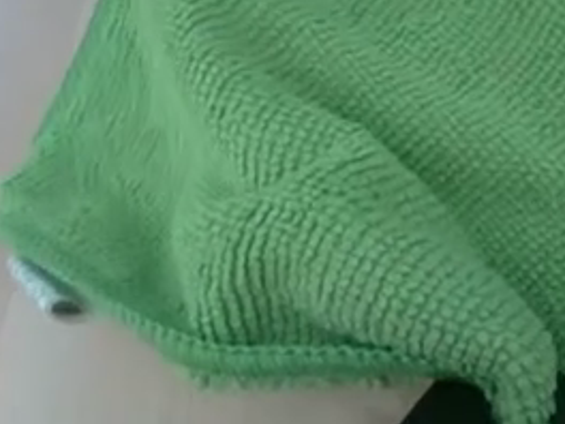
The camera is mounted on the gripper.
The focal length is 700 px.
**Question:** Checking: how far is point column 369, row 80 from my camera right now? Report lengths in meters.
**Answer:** Close to 0.129 meters.

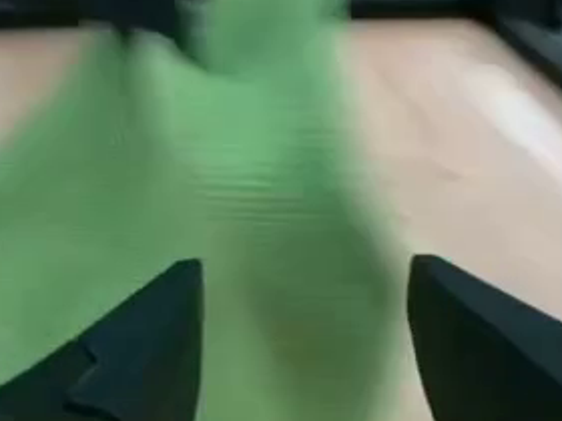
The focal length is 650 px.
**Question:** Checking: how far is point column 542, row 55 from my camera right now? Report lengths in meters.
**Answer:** Close to 0.493 meters.

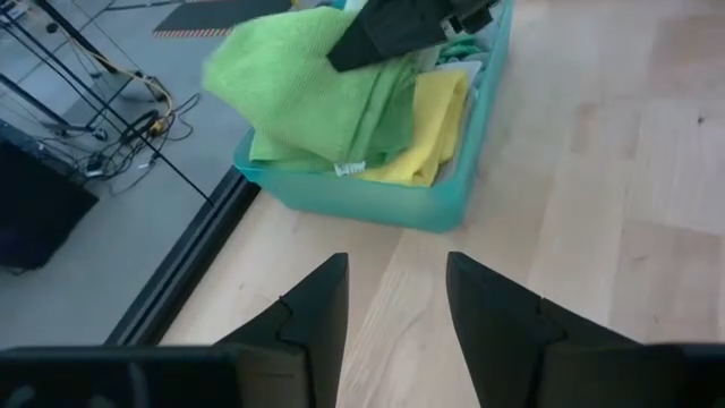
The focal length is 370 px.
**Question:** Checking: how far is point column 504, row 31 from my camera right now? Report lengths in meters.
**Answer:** Close to 0.319 meters.

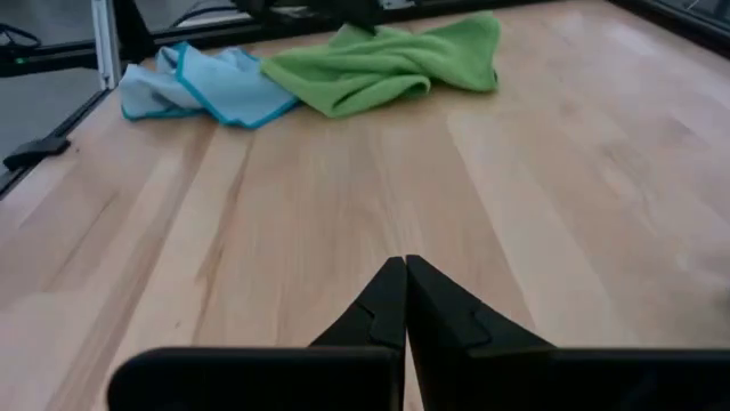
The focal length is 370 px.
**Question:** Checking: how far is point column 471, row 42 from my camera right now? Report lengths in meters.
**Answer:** Close to 0.397 meters.

